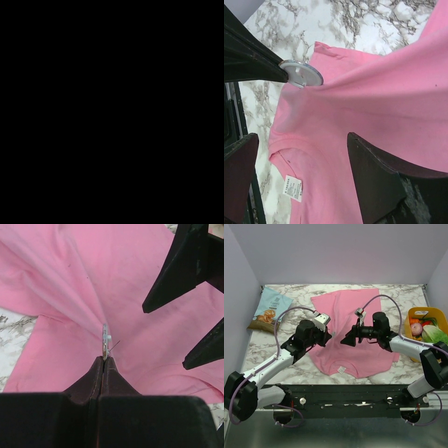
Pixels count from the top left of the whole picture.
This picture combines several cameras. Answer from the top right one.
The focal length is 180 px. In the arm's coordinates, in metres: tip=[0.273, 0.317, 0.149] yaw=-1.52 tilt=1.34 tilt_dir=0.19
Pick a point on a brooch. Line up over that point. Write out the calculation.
Brooch: at (299, 74)
Where the gripper would land: (355, 160)
Gap right in the image ≈ 0.005 m (as if seen from straight overhead; perspective puts the point's pixel left of the landing spot)
Gap up in the image ≈ 0.054 m
Image right, in the arm's axes = (cos(yaw), sin(yaw)) = (cos(-1.52), sin(-1.52)) = (0.051, -0.999)
Image up, in the arm's axes = (-sin(yaw), cos(yaw)) = (0.999, 0.051)
Move = gap right · image right + gap up · image up = 0.005 · (0.051, -0.999) + 0.054 · (0.999, 0.051) = (0.054, -0.002) m
Target = tip + move = (0.273, 0.317) + (0.054, -0.002) = (0.327, 0.315) m
Distance to move = √(0.054² + (-0.002)²) = 0.054 m
Lined up before moving (within 0.02 m)? 0.054 ≥ 0.02, so no
